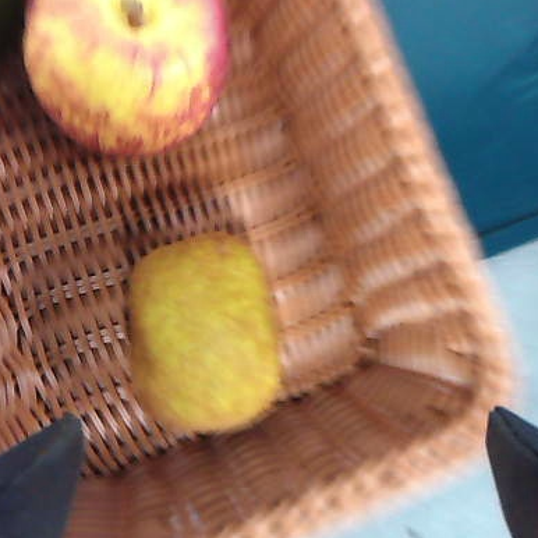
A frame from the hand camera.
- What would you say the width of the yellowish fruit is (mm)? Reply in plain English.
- Close to 50 mm.
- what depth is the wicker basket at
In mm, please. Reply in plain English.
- Approximately 251 mm.
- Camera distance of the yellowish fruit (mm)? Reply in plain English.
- That's 211 mm.
